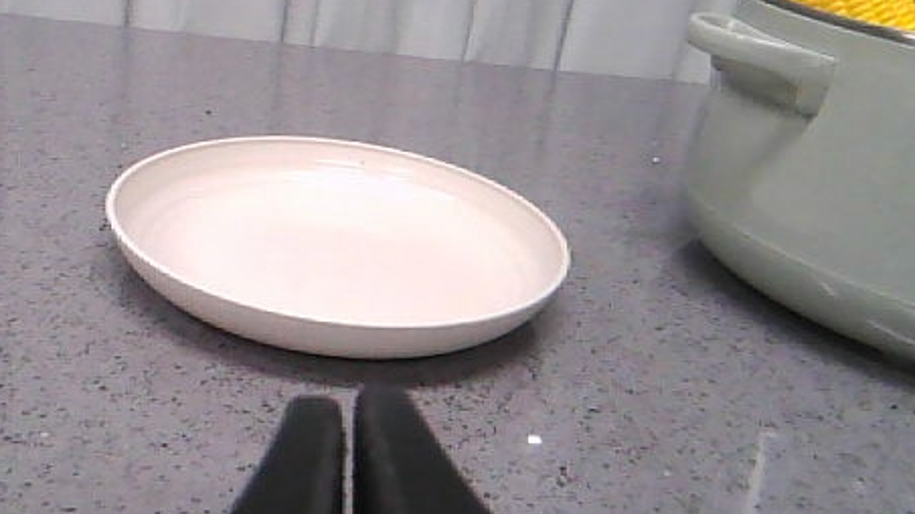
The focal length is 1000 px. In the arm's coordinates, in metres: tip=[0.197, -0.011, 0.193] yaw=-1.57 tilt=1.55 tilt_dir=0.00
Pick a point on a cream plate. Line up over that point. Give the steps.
Cream plate: at (337, 239)
Where the gripper would land: below the image
Error right in the image ≈ 0.017 m
Error up in the image ≈ 0.320 m
Image right, in the arm's axes = (cos(yaw), sin(yaw)) = (cos(-1.57), sin(-1.57)) = (0.001, -1.000)
Image up, in the arm's axes = (-sin(yaw), cos(yaw)) = (1.000, 0.001)
Move = error right × image right + error up × image up = 0.017 × (0.001, -1.000) + 0.320 × (1.000, 0.001) = (0.320, -0.017) m
Target = tip + move = (0.197, -0.011) + (0.320, -0.017) = (0.517, -0.028) m
Length of the move = √(0.320² + (-0.017)²) = 0.320 m
Lined up before the move (within 0.02 m)? 0.320 ≥ 0.02, so no
